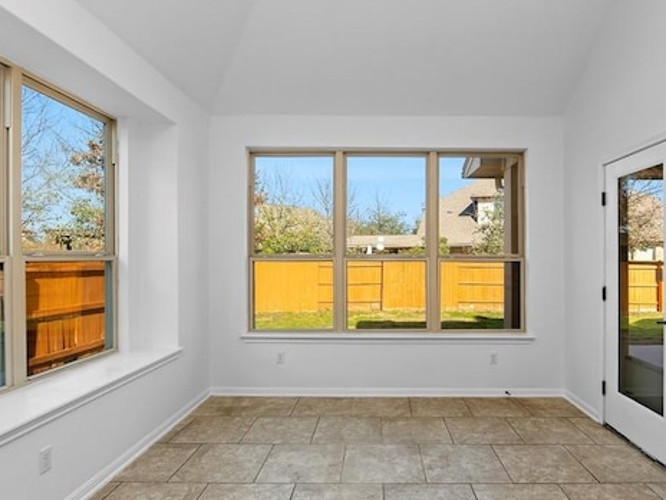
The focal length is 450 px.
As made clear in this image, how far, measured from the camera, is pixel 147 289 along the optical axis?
3881 millimetres

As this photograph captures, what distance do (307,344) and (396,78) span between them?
2.64m

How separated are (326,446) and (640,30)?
3.67m

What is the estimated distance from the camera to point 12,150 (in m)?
2.68

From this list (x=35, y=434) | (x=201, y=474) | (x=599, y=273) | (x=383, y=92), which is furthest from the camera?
(x=383, y=92)

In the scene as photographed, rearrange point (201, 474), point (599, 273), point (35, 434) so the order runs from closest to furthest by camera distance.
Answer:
point (35, 434), point (201, 474), point (599, 273)

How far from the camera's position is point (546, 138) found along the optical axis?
430 cm

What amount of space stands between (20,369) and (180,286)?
1.32 m

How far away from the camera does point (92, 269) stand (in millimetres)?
3474

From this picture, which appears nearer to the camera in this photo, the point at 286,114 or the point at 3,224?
the point at 3,224

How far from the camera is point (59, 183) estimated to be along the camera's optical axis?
3125mm

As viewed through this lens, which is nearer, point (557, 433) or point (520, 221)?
point (557, 433)

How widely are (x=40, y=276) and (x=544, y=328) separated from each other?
4.13 m

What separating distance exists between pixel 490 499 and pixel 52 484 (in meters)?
2.30

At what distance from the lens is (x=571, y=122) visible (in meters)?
4.06

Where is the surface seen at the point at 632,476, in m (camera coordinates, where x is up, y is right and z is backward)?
(-1.39, 1.85, -2.62)

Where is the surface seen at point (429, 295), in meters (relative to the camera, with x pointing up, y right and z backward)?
(-0.46, 1.00, -4.52)

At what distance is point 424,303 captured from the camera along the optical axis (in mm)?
4539

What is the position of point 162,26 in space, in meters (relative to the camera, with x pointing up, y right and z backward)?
(1.49, -1.12, -3.14)

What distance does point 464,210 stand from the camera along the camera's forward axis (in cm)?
452

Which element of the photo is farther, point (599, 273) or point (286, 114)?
point (286, 114)

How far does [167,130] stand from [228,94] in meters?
0.75

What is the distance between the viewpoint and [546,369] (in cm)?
427
